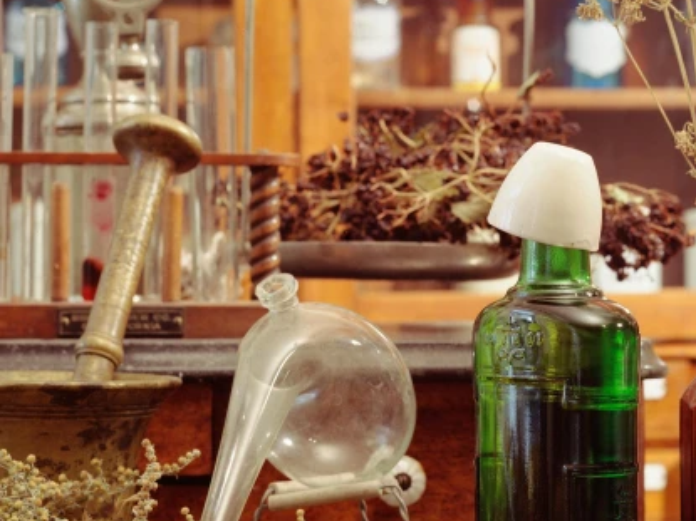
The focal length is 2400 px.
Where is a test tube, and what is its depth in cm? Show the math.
Pixel: (37, 141)
Edges: (34, 299), (41, 7)
Apparent span = √((41 − 34)² + (299 − 7)²) = 292 px
Actual span ≈ 18.2 cm
Depth = focal length × actual span ÷ apparent span = 2400 × 18.2 ÷ 292 = 149.6 cm
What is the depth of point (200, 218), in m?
1.473
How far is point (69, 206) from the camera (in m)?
1.461
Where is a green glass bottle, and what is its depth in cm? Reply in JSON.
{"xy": [555, 461], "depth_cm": 111.0}
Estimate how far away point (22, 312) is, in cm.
143.2
